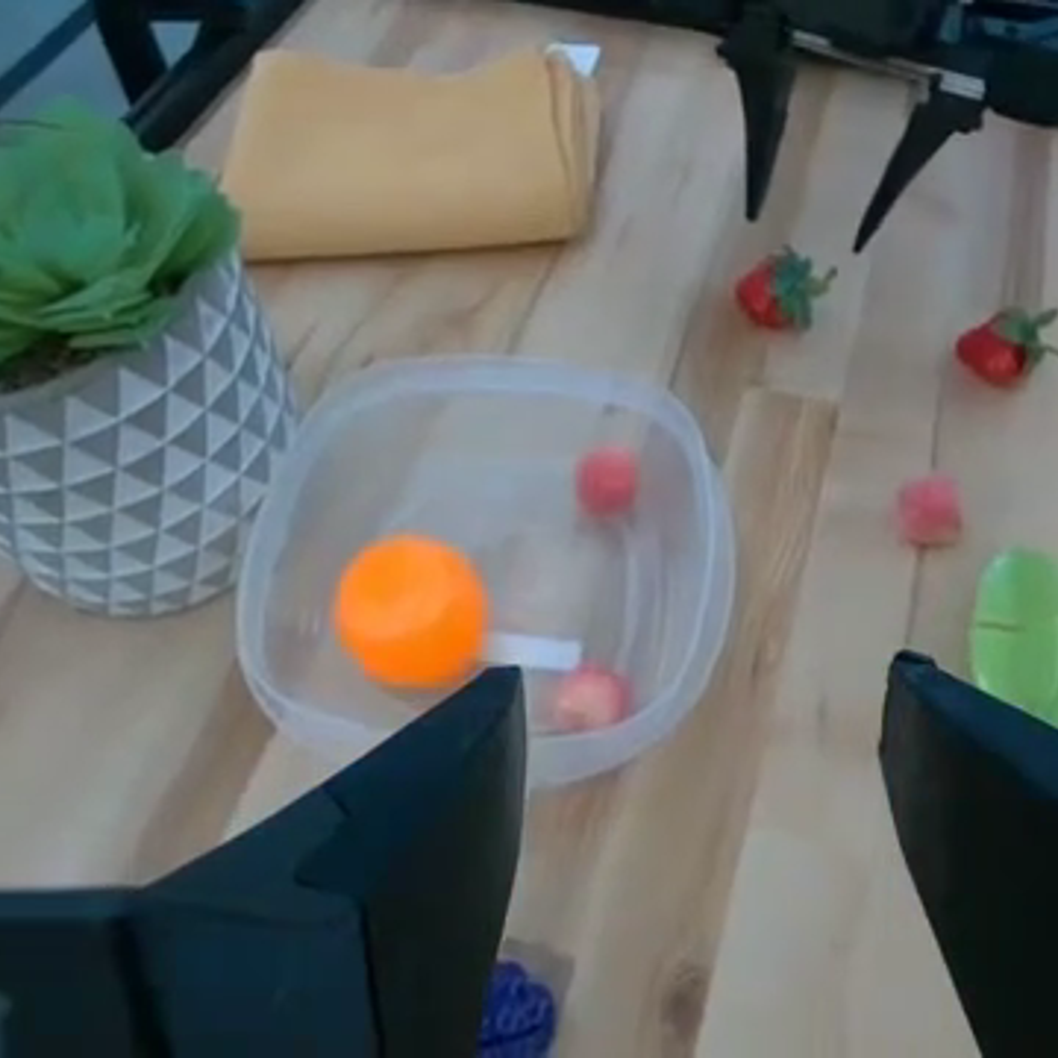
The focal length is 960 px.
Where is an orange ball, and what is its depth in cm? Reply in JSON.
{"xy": [407, 612], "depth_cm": 32.7}
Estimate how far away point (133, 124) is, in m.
0.536
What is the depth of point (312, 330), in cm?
46.8
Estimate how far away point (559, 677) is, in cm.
36.2
